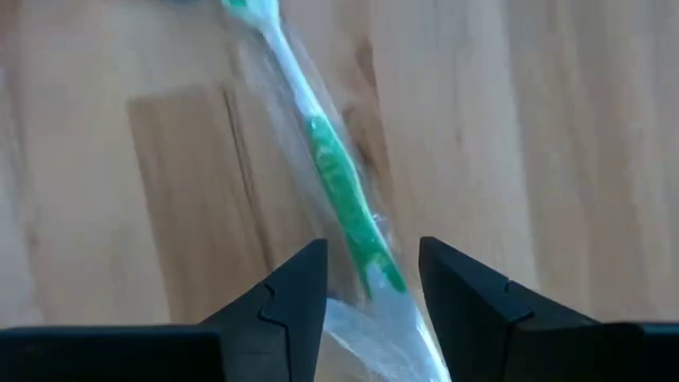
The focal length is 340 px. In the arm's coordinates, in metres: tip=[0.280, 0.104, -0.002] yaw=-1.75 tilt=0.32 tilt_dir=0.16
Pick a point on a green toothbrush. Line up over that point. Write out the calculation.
Green toothbrush: pixel (340, 181)
Going straight down, the gripper lands at: (379, 246)
Error right in the image ~ -0.013 m
Error up in the image ~ 0.021 m
Image right, in the arm's axes = (cos(yaw), sin(yaw)) = (cos(-1.75), sin(-1.75)) = (-0.178, -0.984)
Image up, in the arm's axes = (-sin(yaw), cos(yaw)) = (0.984, -0.178)
Move = error right * image right + error up * image up = -0.013 * (-0.178, -0.984) + 0.021 * (0.984, -0.178) = (0.023, 0.009) m
Target = tip + move = (0.280, 0.104) + (0.023, 0.009) = (0.303, 0.113) m
Length of the move = sqrt(0.023**2 + 0.009**2) = 0.025 m
Lined up to begin with (within 0.02 m)? 0.025 >= 0.02, so no
